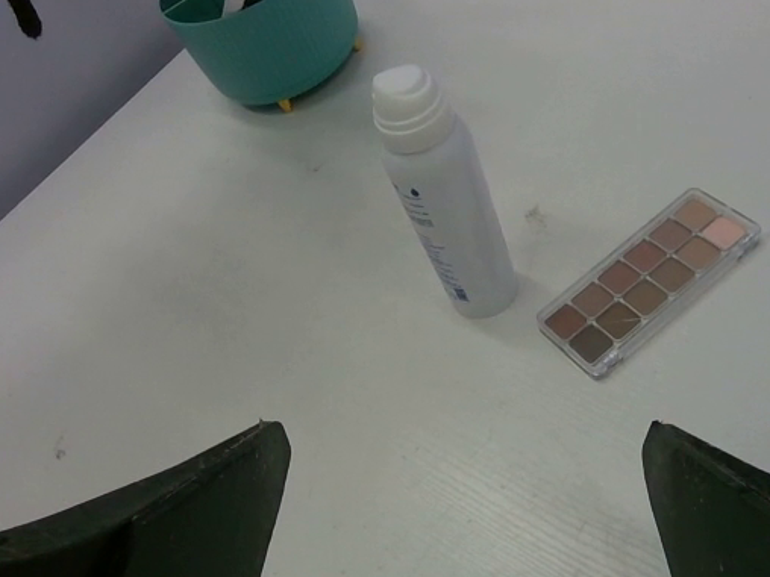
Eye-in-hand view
Is the white bottle's width under 0.09 m?
Yes
open gripper how much for the white cap located at (414, 115)?
About 0.031 m across.
I'd like to know the distance between the white bottle located at (431, 161) and the white cap located at (414, 115).
Best guess: 0.021 m.
